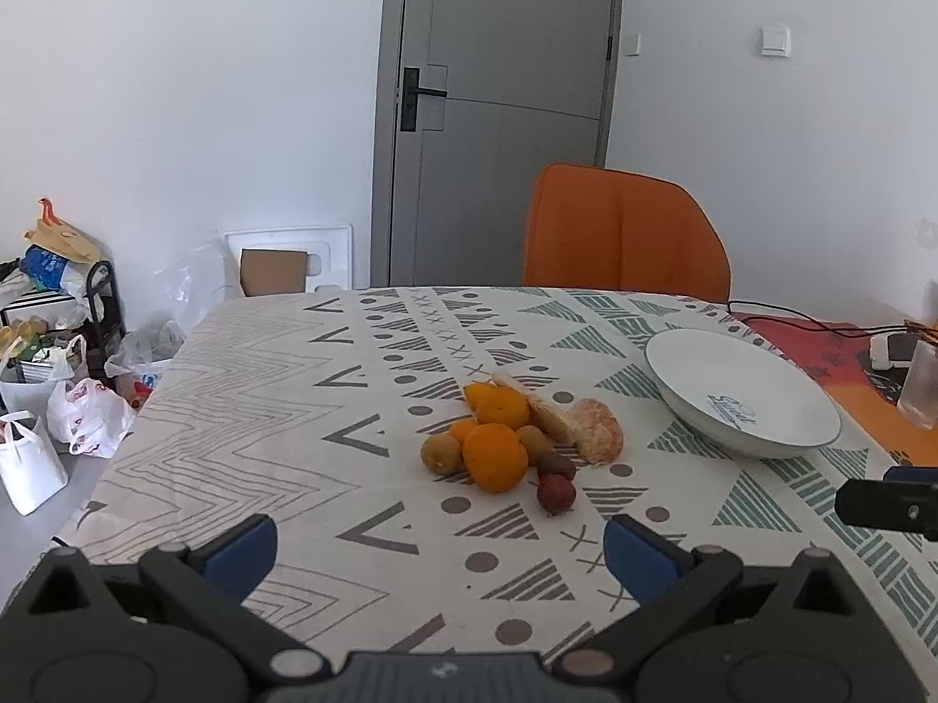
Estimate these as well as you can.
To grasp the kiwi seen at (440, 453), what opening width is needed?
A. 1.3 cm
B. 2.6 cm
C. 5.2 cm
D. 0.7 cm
B
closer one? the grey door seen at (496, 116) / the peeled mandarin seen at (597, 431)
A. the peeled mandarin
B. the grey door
A
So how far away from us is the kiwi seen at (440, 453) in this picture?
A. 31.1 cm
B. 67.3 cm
A
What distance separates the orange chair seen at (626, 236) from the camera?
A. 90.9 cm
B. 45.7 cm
A
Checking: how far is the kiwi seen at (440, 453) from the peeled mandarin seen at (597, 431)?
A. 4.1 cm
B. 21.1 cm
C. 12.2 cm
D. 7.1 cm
C
